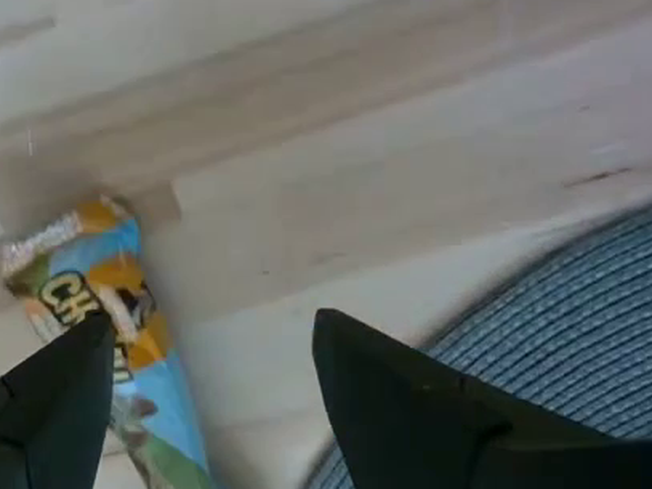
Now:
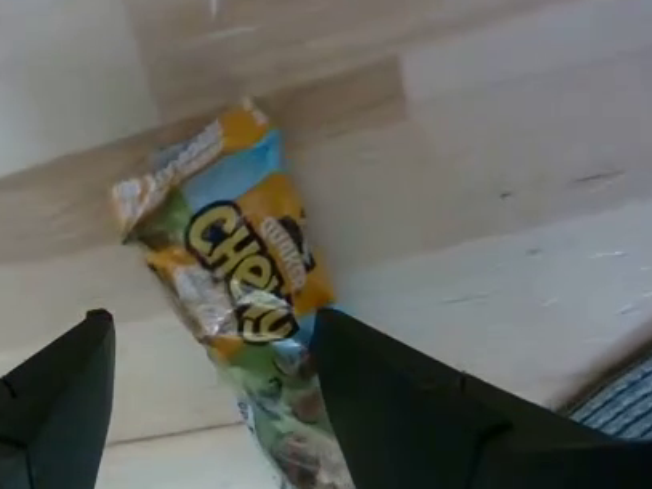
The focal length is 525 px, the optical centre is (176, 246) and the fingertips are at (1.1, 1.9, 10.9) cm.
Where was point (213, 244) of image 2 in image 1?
[60, 300]
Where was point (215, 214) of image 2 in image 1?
[64, 279]
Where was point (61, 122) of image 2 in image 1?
out of view
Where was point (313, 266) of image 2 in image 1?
[143, 326]
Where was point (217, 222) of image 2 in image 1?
[64, 285]
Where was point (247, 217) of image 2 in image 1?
[90, 284]
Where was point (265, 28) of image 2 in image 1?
[72, 165]
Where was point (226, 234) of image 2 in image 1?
[71, 294]
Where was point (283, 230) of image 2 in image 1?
[117, 296]
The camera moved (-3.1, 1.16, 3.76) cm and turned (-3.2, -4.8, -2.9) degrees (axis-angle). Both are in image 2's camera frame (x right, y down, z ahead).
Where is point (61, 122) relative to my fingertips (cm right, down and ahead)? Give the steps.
In image 1: out of view, so can't triangulate
Depth by eye ≈ 10.9 cm
Right of the camera = (x - centre x) · depth / focal length = (61 - 176) · 10.9 / 525 = -2.4 cm
Down from the camera = (y - centre y) · depth / focal length = (122 - 246) · 10.9 / 525 = -2.6 cm
From the fingertips = (right, down, depth) - fingertips = (-2.4, -2.6, 10.9) - (1.1, 1.9, 10.9) = (-3.5, -4.5, 0.0) cm
Between the fingers? no
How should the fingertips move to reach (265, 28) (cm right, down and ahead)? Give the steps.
In image 1: (72, 165)
Lens distortion: small
Without the rotation = (72, 165) rotated by (3.2, 4.8, 2.9) degrees = (121, 132)
Disparity in x = 121 - 265 = -144 px
Pixels from centre = 121 - 176 = -55 px
Depth = (focal length · move right - pixels from centre · move ahead) / disparity = (525 · (-3.1) - (-55) · 3.76) / (-144) = (-1627.5 - (-206.8)) / (-144) = -1420.7 / (-144) = 9.9 cm
Right of the camera = (x - centre x) · depth / focal length = (265 - 176) · 9.9 / 525 = 1.7 cm
Down from the camera = (y - centre y) · depth / focal length = (28 - 246) · 9.9 / 525 = -4.1 cm
From the fingertips = (right, down, depth) - fingertips = (1.7, -4.1, 9.9) - (1.1, 1.9, 10.9) = (0.6, -6.0, -1.0) cm
Between the fingers? no
